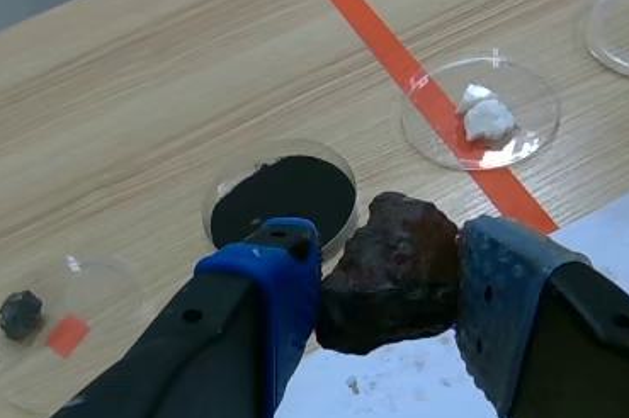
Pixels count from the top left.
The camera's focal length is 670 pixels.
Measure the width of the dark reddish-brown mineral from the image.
Approx. 2.6 centimeters.
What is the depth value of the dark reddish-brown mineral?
Approx. 13.6 centimeters.
